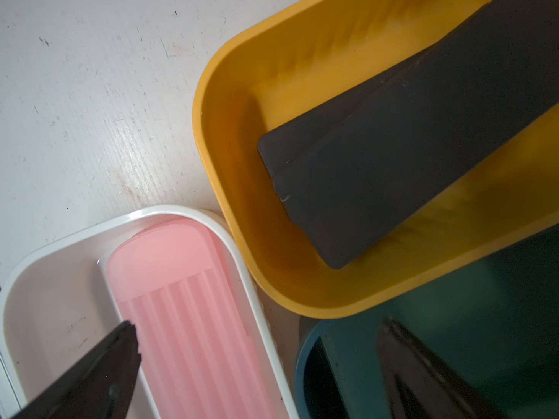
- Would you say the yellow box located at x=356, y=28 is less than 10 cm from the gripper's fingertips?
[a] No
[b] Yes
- a
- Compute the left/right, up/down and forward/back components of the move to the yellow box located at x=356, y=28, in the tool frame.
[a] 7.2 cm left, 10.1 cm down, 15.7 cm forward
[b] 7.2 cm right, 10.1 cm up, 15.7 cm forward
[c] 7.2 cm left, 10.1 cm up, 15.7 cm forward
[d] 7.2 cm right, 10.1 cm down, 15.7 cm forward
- b
